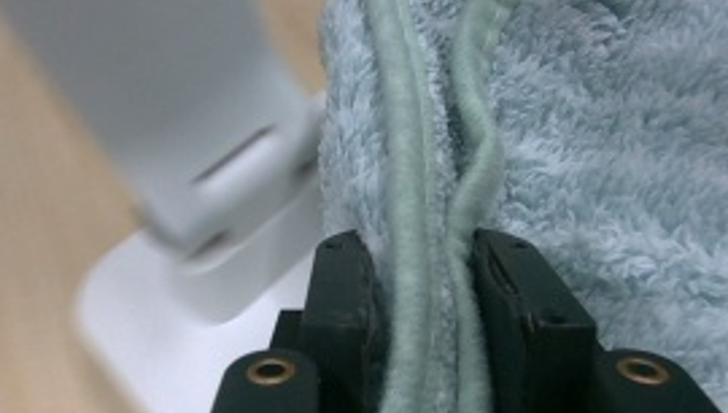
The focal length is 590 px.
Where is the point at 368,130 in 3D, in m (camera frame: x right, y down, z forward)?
(0.001, -0.013, 0.105)

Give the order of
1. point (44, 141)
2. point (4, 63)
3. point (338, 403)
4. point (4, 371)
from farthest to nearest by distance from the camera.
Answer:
point (4, 63)
point (44, 141)
point (4, 371)
point (338, 403)

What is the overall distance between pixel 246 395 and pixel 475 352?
36mm

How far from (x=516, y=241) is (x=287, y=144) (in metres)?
0.06

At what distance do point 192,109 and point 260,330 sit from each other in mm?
55

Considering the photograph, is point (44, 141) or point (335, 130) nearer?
point (335, 130)

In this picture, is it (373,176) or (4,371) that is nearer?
(373,176)

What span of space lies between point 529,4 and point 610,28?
16 millimetres

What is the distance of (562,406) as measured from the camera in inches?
2.77

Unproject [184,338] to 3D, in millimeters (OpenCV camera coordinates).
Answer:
(-44, 32, 142)

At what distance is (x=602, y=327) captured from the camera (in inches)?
3.55

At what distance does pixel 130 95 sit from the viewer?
0.354 ft

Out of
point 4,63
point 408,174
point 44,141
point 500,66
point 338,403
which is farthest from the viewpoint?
point 4,63

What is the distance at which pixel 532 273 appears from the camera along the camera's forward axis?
3.17 inches

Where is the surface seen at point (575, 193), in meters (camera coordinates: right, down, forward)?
(0.036, -0.002, 0.101)

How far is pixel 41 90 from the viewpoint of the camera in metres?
0.22

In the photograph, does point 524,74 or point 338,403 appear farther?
point 524,74

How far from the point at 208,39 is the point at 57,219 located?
0.10 metres

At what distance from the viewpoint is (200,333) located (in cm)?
14.3

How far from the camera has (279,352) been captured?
0.224 ft

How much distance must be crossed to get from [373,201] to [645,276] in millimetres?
45

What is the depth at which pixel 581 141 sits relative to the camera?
0.348 ft

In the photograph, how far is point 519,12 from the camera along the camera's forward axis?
118mm
